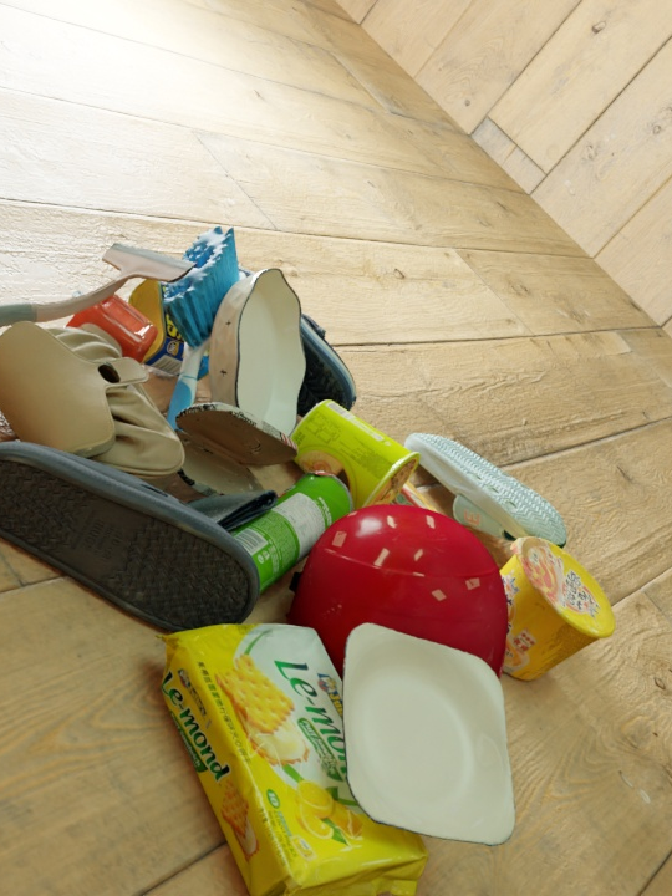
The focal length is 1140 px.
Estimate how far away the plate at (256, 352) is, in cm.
125.0
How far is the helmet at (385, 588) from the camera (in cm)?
105.6
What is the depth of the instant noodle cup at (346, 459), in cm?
128.8
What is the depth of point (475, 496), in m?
1.421
